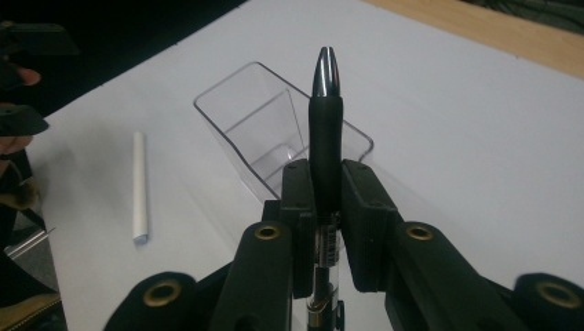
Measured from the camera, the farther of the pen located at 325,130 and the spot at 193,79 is the spot at 193,79.
